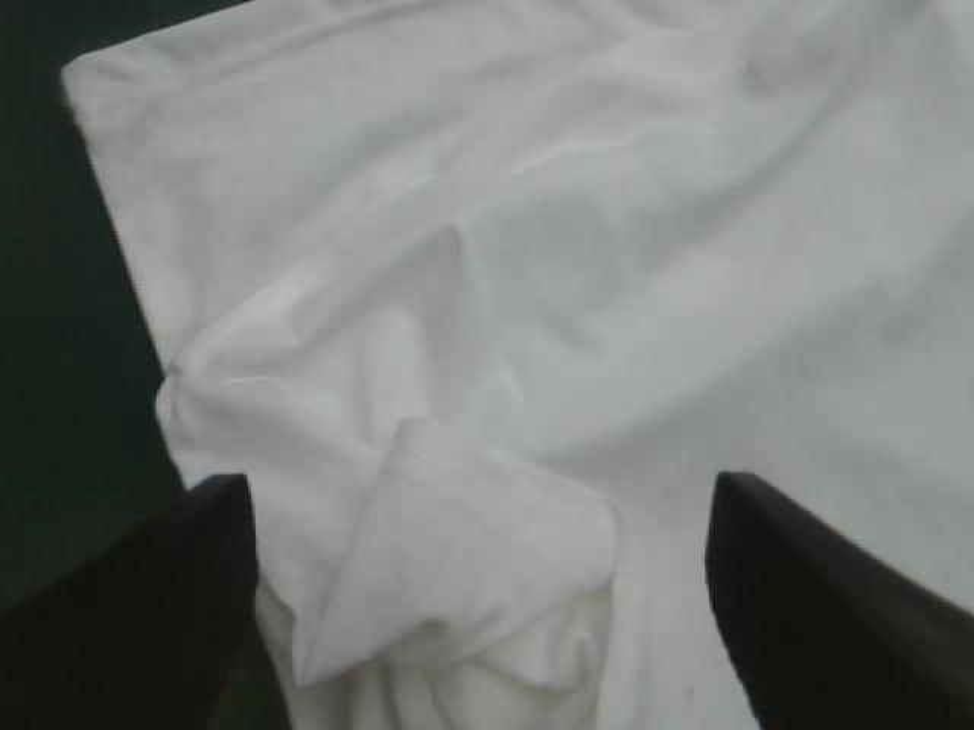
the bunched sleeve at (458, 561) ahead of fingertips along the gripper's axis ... 3.2in
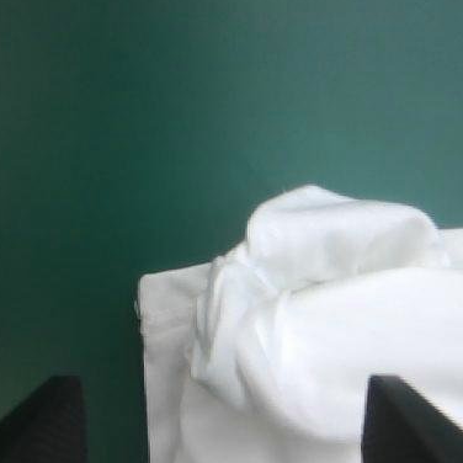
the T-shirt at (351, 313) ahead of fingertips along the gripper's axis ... 4.4in
